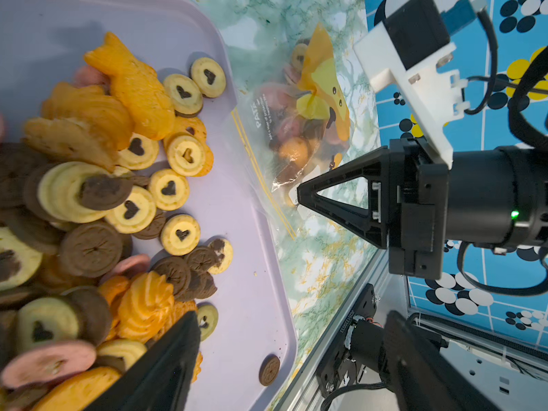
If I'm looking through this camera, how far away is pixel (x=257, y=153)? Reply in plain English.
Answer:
Pixel (x=257, y=153) is at a depth of 9.9 in.
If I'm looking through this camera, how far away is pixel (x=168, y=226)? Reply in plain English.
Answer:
Pixel (x=168, y=226) is at a depth of 7.2 in.
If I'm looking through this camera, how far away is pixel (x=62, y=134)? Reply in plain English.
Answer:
Pixel (x=62, y=134) is at a depth of 5.0 in.
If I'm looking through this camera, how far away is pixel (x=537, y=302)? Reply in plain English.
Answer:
Pixel (x=537, y=302) is at a depth of 18.9 in.
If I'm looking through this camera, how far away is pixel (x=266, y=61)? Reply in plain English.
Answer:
Pixel (x=266, y=61) is at a depth of 10.0 in.
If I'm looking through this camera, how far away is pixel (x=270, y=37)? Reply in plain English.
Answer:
Pixel (x=270, y=37) is at a depth of 10.1 in.
